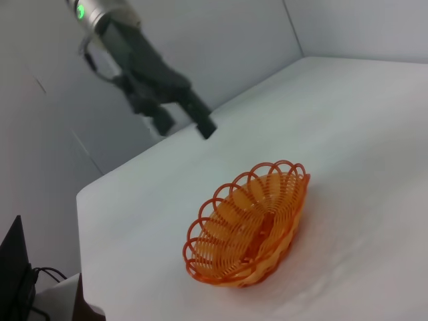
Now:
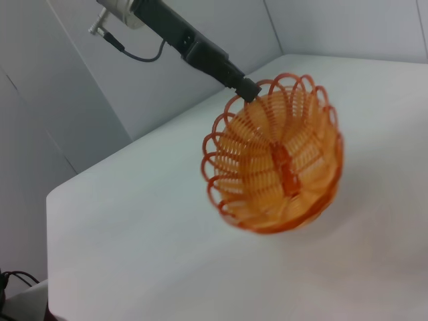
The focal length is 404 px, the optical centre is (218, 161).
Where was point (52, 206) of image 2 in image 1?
[81, 204]
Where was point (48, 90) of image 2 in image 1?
[75, 94]
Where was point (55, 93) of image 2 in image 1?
[81, 97]
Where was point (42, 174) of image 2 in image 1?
[69, 175]
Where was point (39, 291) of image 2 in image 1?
[67, 286]
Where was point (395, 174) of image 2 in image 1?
[411, 173]
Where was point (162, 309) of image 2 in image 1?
[188, 300]
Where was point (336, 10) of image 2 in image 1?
[354, 13]
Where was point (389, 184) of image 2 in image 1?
[405, 183]
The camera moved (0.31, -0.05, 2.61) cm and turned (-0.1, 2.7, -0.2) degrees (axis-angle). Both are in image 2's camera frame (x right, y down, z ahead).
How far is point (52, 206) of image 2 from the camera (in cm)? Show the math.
Same point in image 1: (81, 204)
Lens distortion: small
With the camera's turn undone = (81, 204) rotated by (0.1, -2.7, 0.2) degrees = (59, 204)
Parallax in x = 59 - 52 = 7 px, too small to triangulate
Depth by eye ~ 78.0 cm
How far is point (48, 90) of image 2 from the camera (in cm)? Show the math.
Same point in image 1: (75, 94)
Lens distortion: small
With the camera's turn undone = (75, 94) rotated by (0.1, -2.7, 0.2) degrees = (53, 92)
Parallax in x = 53 - 48 = 5 px, too small to triangulate
Depth by eye ~ 120.6 cm
